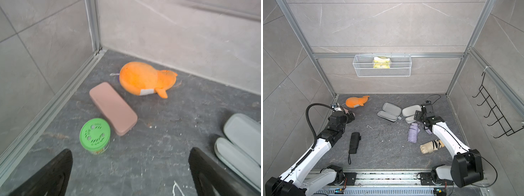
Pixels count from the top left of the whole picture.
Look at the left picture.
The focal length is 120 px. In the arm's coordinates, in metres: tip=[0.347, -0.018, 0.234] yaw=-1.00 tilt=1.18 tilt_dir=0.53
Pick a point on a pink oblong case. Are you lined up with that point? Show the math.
Pink oblong case: at (112, 108)
Spot straight below the gripper: (119, 183)
Error right in the picture ≈ -0.030 m
Error up in the picture ≈ 0.158 m
Picture right, in the arm's axes = (cos(yaw), sin(yaw)) = (cos(-1.00), sin(-1.00)) = (0.540, -0.841)
Picture up, in the arm's axes = (-sin(yaw), cos(yaw)) = (0.841, 0.540)
Move = error right × picture right + error up × picture up = -0.030 × (0.540, -0.841) + 0.158 × (0.841, 0.540) = (0.117, 0.111) m
New position = tip + move = (0.347, -0.018) + (0.117, 0.111) = (0.464, 0.093) m
Length of the move = √(0.117² + 0.111²) = 0.161 m
Lined up (within 0.02 m)? 0.161 ≥ 0.02, so no
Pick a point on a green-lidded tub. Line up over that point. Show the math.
Green-lidded tub: at (94, 134)
Spot straight below the gripper: (119, 183)
Error right in the picture ≈ -0.063 m
Error up in the picture ≈ 0.080 m
Picture right, in the arm's axes = (cos(yaw), sin(yaw)) = (cos(-1.00), sin(-1.00)) = (0.540, -0.841)
Picture up, in the arm's axes = (-sin(yaw), cos(yaw)) = (0.841, 0.540)
Move = error right × picture right + error up × picture up = -0.063 × (0.540, -0.841) + 0.080 × (0.841, 0.540) = (0.033, 0.096) m
New position = tip + move = (0.347, -0.018) + (0.033, 0.096) = (0.380, 0.078) m
Length of the move = √(0.033² + 0.096²) = 0.102 m
Lined up before the move (within 0.02 m)? 0.102 ≥ 0.02, so no
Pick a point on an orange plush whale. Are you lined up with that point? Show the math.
Orange plush whale: at (145, 79)
Spot straight below the gripper: (119, 183)
Error right in the picture ≈ 0.060 m
Error up in the picture ≈ 0.228 m
Picture right, in the arm's axes = (cos(yaw), sin(yaw)) = (cos(-1.00), sin(-1.00)) = (0.540, -0.841)
Picture up, in the arm's axes = (-sin(yaw), cos(yaw)) = (0.841, 0.540)
Move = error right × picture right + error up × picture up = 0.060 × (0.540, -0.841) + 0.228 × (0.841, 0.540) = (0.224, 0.073) m
New position = tip + move = (0.347, -0.018) + (0.224, 0.073) = (0.571, 0.055) m
Length of the move = √(0.224² + 0.073²) = 0.236 m
Lined up (within 0.02 m)? 0.236 ≥ 0.02, so no
